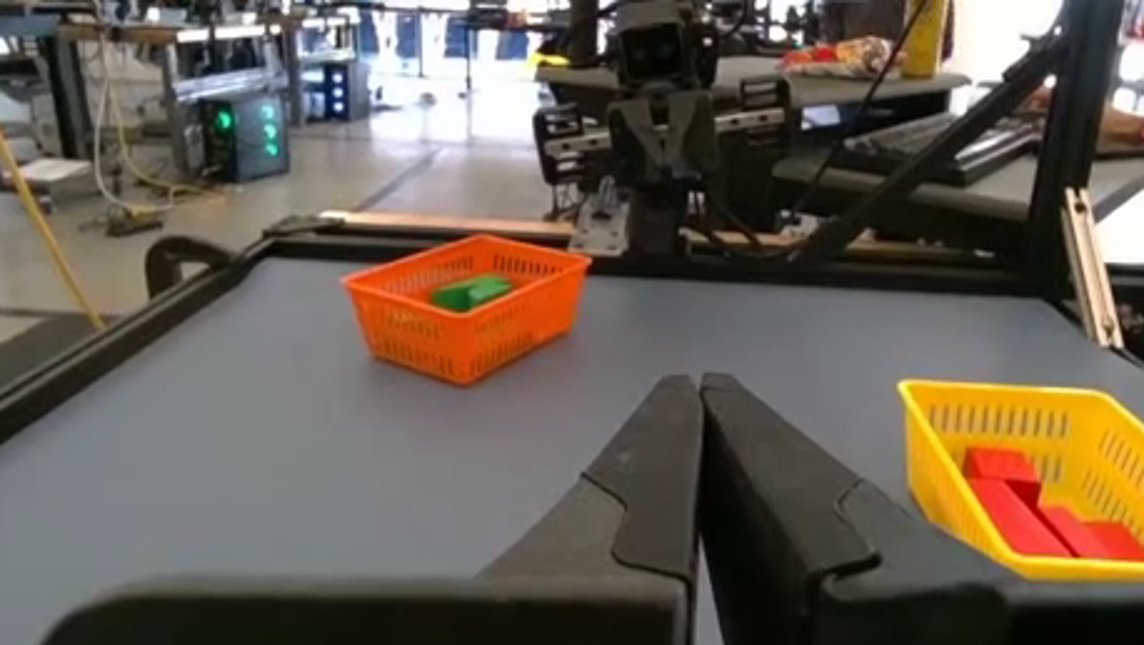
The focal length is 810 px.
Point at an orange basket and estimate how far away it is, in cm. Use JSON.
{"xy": [453, 346], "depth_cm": 51.6}
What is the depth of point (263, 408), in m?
0.495
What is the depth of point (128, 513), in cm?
39.4
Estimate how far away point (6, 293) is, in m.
2.944
